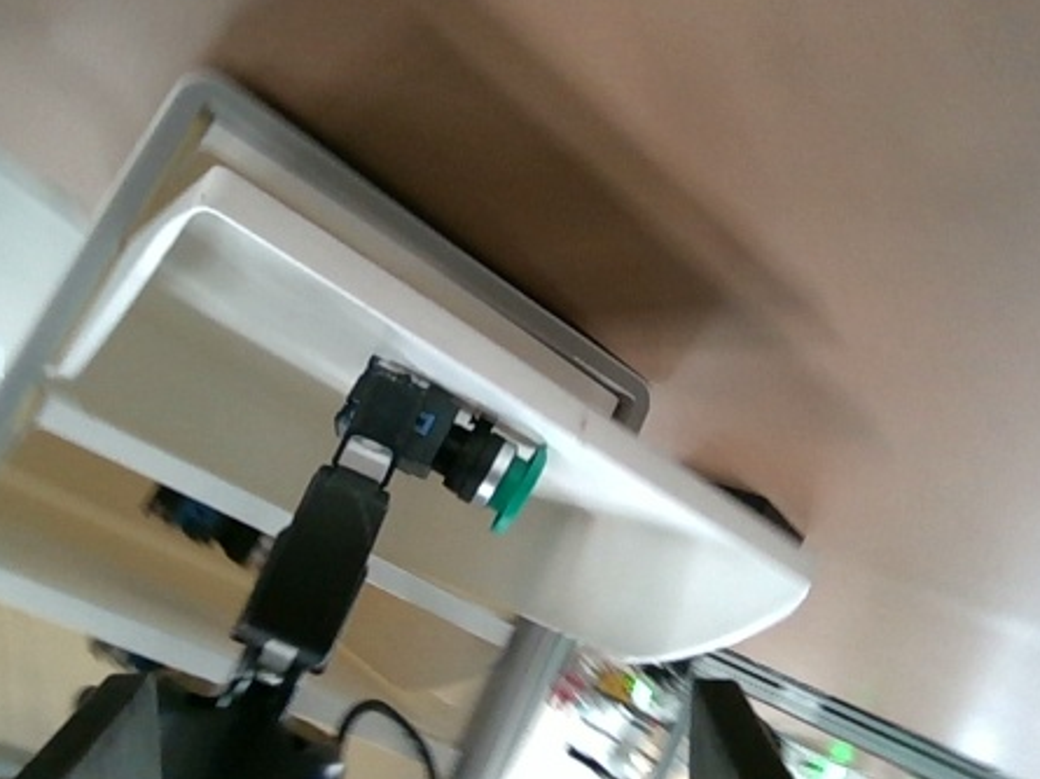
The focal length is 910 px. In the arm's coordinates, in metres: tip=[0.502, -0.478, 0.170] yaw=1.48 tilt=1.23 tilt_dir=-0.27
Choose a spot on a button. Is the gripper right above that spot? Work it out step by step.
Button: at (477, 466)
Going straight down, the gripper lands at: (764, 9)
Gap right in the image ≈ -0.030 m
Gap up in the image ≈ -0.169 m
Image right, in the arm's axes = (cos(yaw), sin(yaw)) = (cos(1.48), sin(1.48)) = (0.091, 0.996)
Image up, in the arm's axes = (-sin(yaw), cos(yaw)) = (-0.996, 0.091)
Move = gap right · image right + gap up · image up = -0.030 · (0.091, 0.996) + (-0.169) · (-0.996, 0.091) = (0.166, -0.045) m
New position = tip + move = (0.502, -0.478) + (0.166, -0.045) = (0.668, -0.523) m
Length of the move = √(0.166² + (-0.045)²) = 0.172 m
Lined up (within 0.02 m)? 0.172 ≥ 0.02, so no
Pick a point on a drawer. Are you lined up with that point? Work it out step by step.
Drawer: at (426, 316)
Going straight down, the gripper lands at: (764, 9)
Gap right in the image ≈ -0.053 m
Gap up in the image ≈ -0.071 m
Image right, in the arm's axes = (cos(yaw), sin(yaw)) = (cos(1.48), sin(1.48)) = (0.091, 0.996)
Image up, in the arm's axes = (-sin(yaw), cos(yaw)) = (-0.996, 0.091)
Move = gap right · image right + gap up · image up = -0.053 · (0.091, 0.996) + (-0.071) · (-0.996, 0.091) = (0.066, -0.059) m
New position = tip + move = (0.502, -0.478) + (0.066, -0.059) = (0.568, -0.537) m
Length of the move = √(0.066² + (-0.059)²) = 0.089 m
Lined up (within 0.02 m)? 0.089 ≥ 0.02, so no
